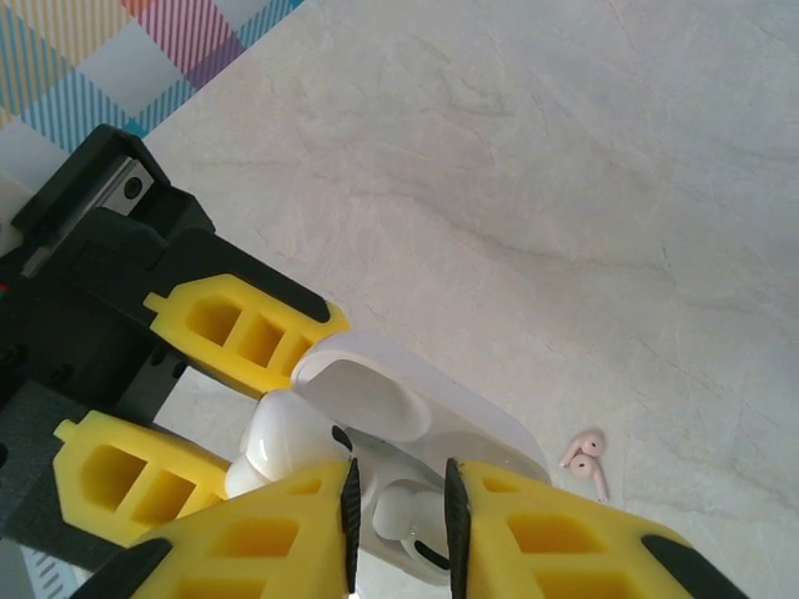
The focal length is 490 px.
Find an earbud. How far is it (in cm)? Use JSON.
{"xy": [406, 517], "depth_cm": 10.0}
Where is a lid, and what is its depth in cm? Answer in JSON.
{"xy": [408, 418], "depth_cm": 9.7}
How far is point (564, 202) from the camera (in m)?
0.413
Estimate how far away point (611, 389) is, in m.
0.352
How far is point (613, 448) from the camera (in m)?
0.339
